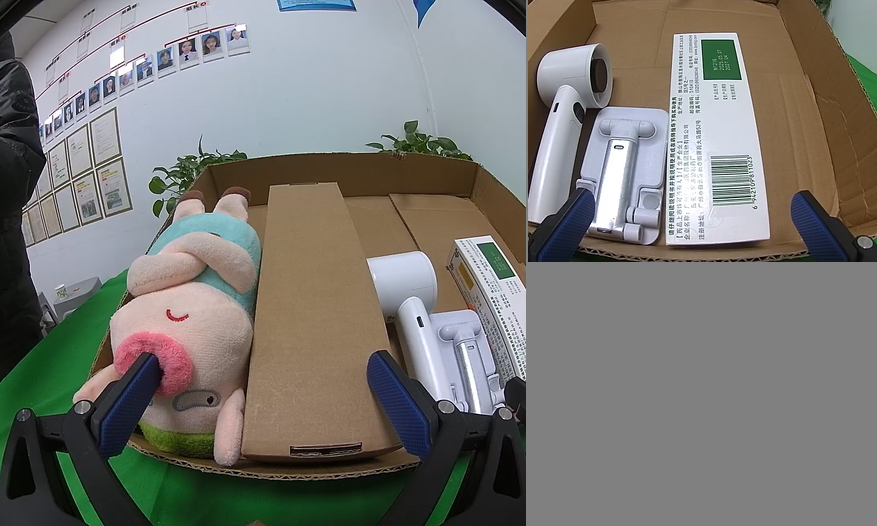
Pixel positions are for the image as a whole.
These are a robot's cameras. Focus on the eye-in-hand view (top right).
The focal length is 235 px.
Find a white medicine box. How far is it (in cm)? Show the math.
Position in the image: (716, 132)
Edge pixels: (669, 139), (759, 138)
Size in pixels = sqrt((759 - 669)^2 + (139 - 138)^2) = 90 px
Physical size ≈ 6.1 cm
Depth = focal length * physical size / size in pixels = 235 * 6.1 / 90 = 15.9 cm
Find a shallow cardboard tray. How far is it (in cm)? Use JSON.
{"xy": [849, 73], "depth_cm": 16.2}
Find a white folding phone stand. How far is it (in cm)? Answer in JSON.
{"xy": [625, 163], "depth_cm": 16.3}
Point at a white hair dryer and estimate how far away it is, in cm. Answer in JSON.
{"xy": [564, 102], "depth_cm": 16.8}
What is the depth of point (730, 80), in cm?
18.4
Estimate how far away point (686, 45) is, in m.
0.21
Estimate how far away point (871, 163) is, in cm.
13.1
